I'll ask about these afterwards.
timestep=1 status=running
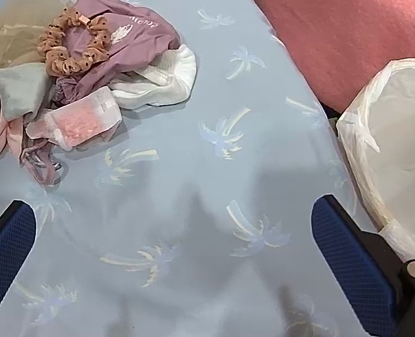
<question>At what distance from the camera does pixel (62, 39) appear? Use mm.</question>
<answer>282</answer>
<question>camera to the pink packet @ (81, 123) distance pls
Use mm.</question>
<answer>266</answer>
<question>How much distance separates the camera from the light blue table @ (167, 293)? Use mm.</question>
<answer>225</answer>
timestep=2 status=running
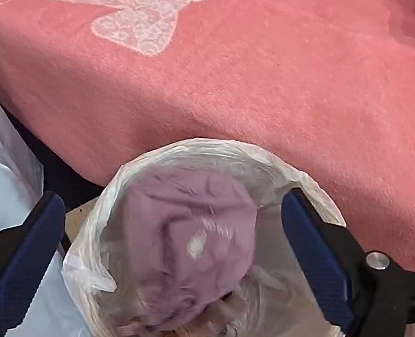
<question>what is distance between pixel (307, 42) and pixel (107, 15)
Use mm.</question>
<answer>284</answer>
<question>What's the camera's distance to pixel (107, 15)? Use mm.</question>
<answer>400</answer>
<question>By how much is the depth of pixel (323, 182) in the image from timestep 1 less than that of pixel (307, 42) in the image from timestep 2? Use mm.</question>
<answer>179</answer>
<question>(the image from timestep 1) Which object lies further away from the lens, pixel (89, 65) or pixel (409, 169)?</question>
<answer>pixel (409, 169)</answer>
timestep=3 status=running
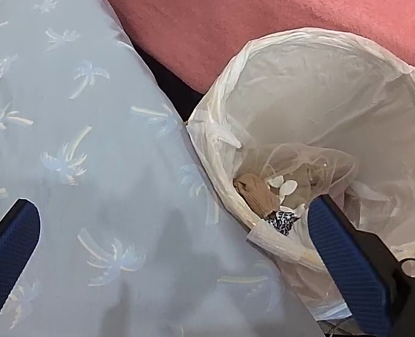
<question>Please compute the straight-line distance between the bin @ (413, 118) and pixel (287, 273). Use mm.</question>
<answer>222</answer>
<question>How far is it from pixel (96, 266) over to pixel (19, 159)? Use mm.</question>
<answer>119</answer>
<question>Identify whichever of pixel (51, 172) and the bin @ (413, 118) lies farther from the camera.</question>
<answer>bin @ (413, 118)</answer>
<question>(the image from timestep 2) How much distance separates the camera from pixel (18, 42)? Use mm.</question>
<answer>390</answer>
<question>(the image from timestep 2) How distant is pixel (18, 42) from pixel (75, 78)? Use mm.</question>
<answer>113</answer>
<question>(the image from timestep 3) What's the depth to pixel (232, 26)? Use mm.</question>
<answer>412</answer>
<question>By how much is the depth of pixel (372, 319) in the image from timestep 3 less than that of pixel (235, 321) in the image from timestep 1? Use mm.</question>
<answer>139</answer>
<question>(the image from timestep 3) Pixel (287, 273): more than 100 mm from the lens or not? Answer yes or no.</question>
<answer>yes</answer>
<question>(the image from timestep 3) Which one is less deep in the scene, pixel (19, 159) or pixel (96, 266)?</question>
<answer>pixel (96, 266)</answer>
